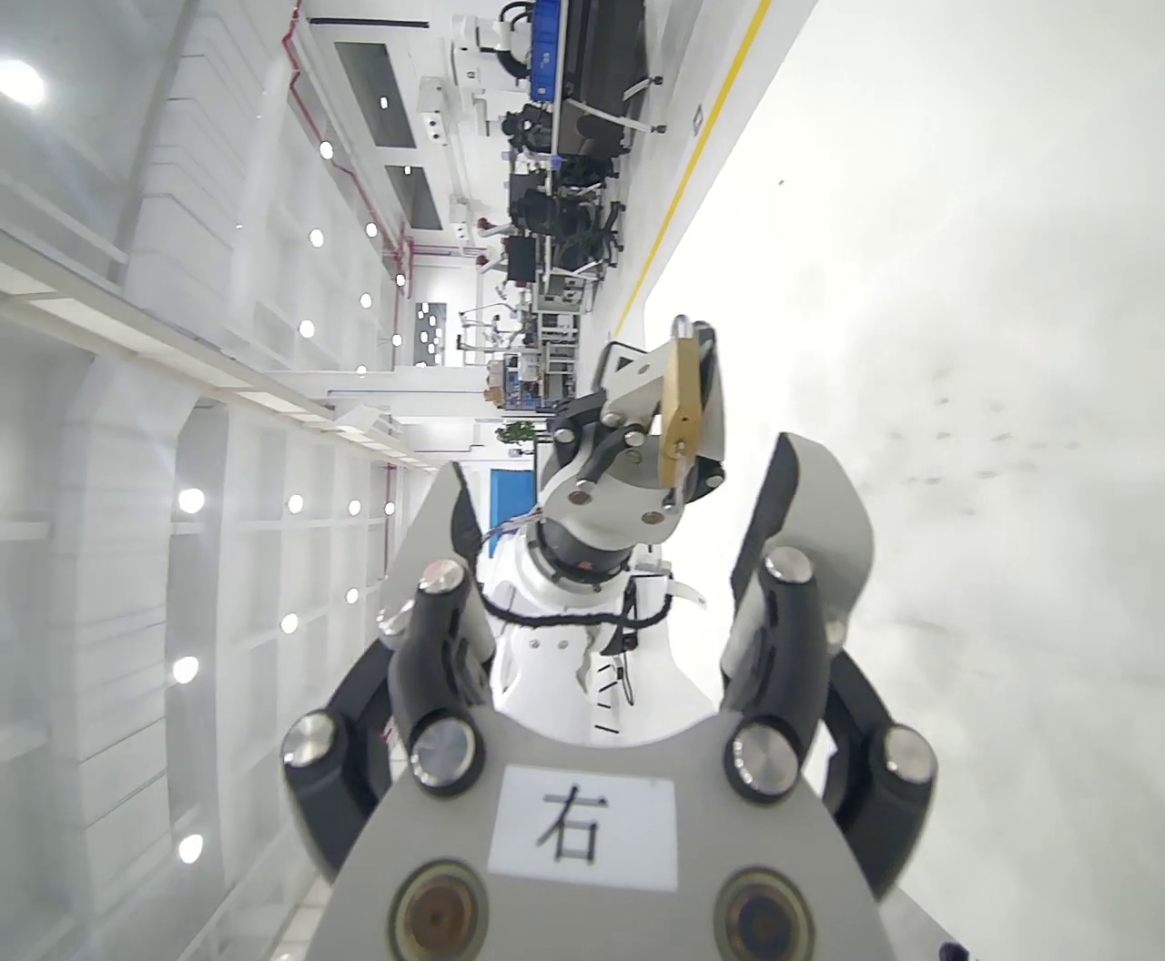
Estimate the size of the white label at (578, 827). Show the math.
True size ≈ 2.8 cm
Edge pixels: (496, 819), (676, 837)
Apparent size = √((676 - 496)² + (837 - 819)²) = 181 px
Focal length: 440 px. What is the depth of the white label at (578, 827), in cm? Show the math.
Depth = focal length · true size / apparent size = 440 · 2.8 / 181 = 6.8 cm
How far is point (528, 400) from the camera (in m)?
6.18
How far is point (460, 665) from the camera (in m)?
0.09
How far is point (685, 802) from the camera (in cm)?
6.7
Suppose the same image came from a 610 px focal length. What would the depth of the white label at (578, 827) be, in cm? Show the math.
Depth = focal length · true size / apparent size = 610 · 2.8 / 181 = 9.4 cm
